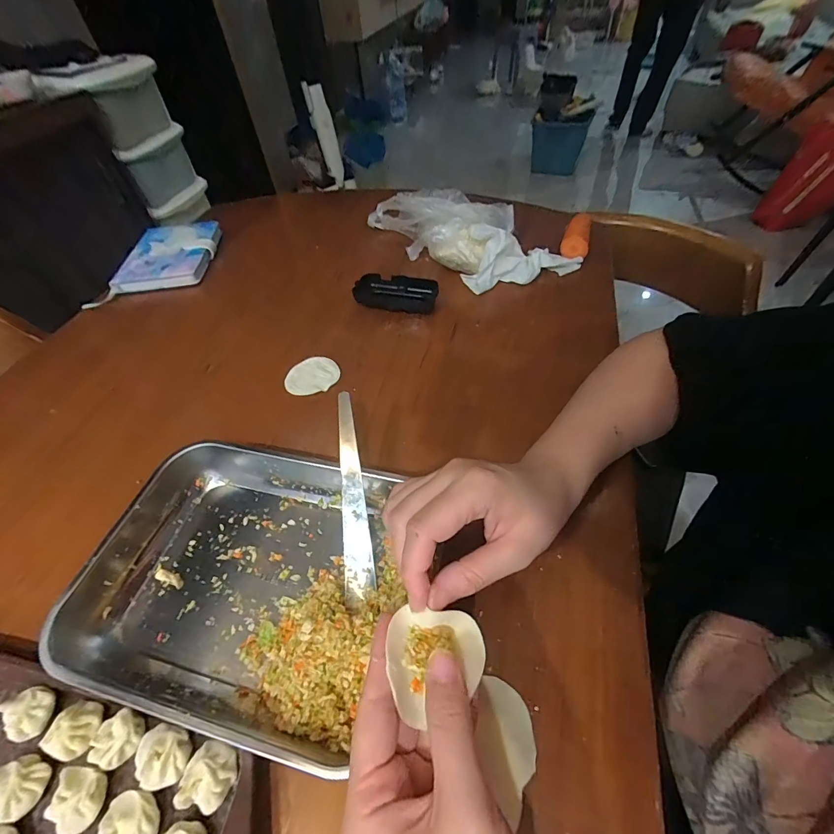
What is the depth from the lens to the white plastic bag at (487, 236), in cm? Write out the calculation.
Edges: (400, 192), (560, 276)
True size across the view ~ 25.8 cm
Size in pixels = sqrt((560 - 400)**2 + (276 - 192)**2) = 181 px
Focal length ~ 390 px
Distance from the camera = focal length * true size / size in pixels = 390 * 25.8 / 181 = 55.6 cm
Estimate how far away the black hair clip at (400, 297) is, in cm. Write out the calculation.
Edges: (352, 288), (436, 298)
True size across the view ~ 11.5 cm
Size in pixels = sqrt((436 - 352)**2 + (298 - 288)**2) = 85 px
Distance from the camera = focal length * true size / size in pixels = 390 * 11.5 / 85 = 52.8 cm
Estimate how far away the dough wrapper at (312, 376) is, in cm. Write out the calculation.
Edges: (283, 383), (340, 369)
True size across the view ~ 6.7 cm
Size in pixels = sqrt((340 - 283)**2 + (383 - 369)**2) = 59 px
Distance from the camera = focal length * true size / size in pixels = 390 * 6.7 / 59 = 44.3 cm
